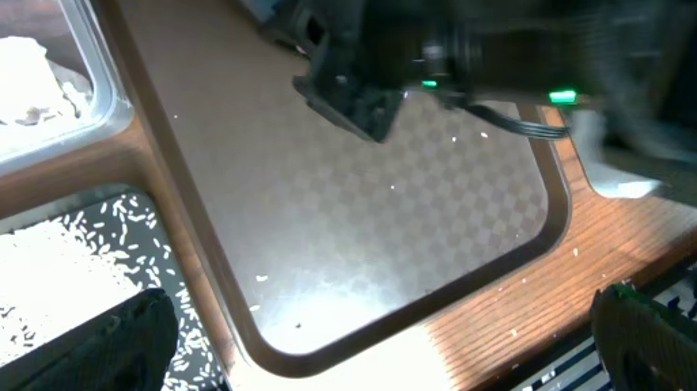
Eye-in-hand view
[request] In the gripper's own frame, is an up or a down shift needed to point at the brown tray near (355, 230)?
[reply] down
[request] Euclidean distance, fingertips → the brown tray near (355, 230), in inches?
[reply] 10.2
